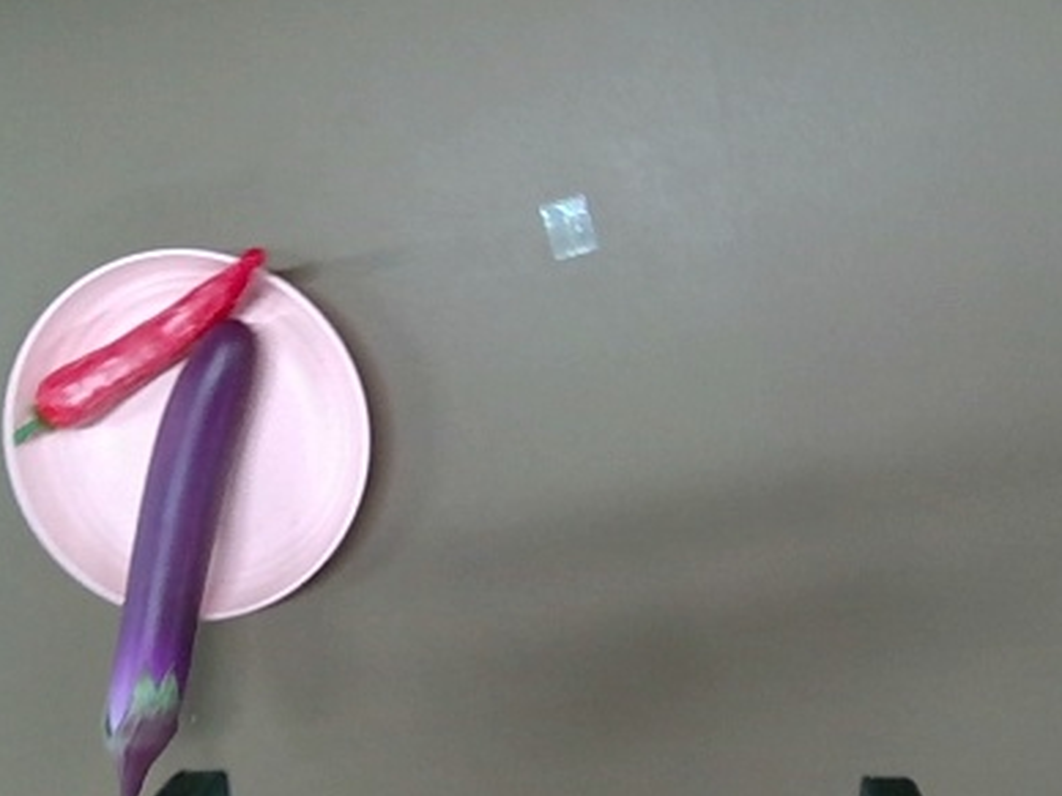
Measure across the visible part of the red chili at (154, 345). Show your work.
Physical size ≈ 13.8 cm
Opposite edges: (39, 417), (255, 283)
Size in pixels = √((255 - 39)² + (417 - 283)²) = 254 px
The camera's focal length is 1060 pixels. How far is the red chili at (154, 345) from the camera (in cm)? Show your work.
Distance = focal length · physical size / size in pixels = 1060 · 13.8 / 254 = 57.6 cm
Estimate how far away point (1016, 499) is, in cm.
56.1
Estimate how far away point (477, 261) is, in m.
0.57
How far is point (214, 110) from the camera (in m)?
0.57
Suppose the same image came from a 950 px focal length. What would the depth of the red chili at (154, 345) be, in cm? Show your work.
Distance = focal length · physical size / size in pixels = 950 · 13.8 / 254 = 51.6 cm
